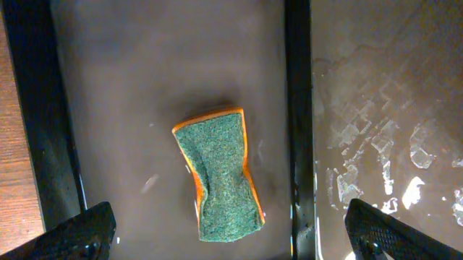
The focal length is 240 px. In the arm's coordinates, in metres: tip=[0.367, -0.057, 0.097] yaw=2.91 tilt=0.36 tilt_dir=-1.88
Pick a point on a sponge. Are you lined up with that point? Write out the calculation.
Sponge: at (210, 136)
Where the gripper would land: (228, 166)
Offset right in the image ~ -0.014 m
Offset up in the image ~ 0.022 m
Image right, in the arm's axes = (cos(yaw), sin(yaw)) = (cos(2.91), sin(2.91)) = (-0.973, 0.230)
Image up, in the arm's axes = (-sin(yaw), cos(yaw)) = (-0.230, -0.973)
Move = offset right * image right + offset up * image up = -0.014 * (-0.973, 0.230) + 0.022 * (-0.230, -0.973) = (0.009, -0.025) m
Goal = tip + move = (0.367, -0.057) + (0.009, -0.025) = (0.376, -0.082) m
Distance to move = sqrt(0.009**2 + (-0.025)**2) = 0.027 m
Lined up (within 0.02 m)? 0.027 >= 0.02, so no
